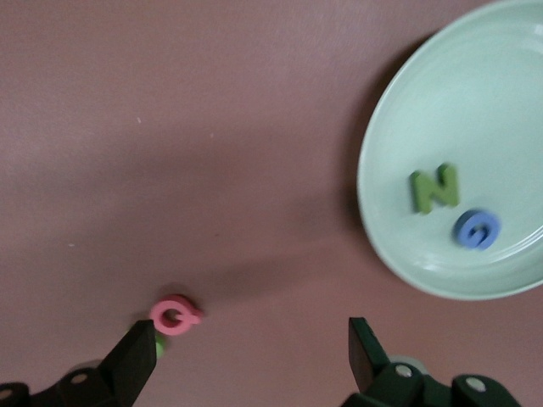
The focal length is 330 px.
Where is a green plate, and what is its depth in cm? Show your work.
Position in the image: (462, 103)
Endpoints: (450, 25), (450, 297)
Size in pixels = 297 − 25 = 272 px
True size ≈ 18.1 cm
Depth = focal length × true size ÷ size in pixels = 330 × 18.1 ÷ 272 = 22.0 cm
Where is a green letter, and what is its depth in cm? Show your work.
Position in the image: (427, 190)
Endpoints: (413, 194), (457, 182)
Size in pixels = √((457 − 413)² + (194 − 182)²) = 46 px
True size ≈ 3.2 cm
Depth = focal length × true size ÷ size in pixels = 330 × 3.2 ÷ 46 = 23.0 cm
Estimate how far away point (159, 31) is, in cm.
20.4
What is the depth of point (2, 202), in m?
0.231
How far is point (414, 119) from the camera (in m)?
0.223
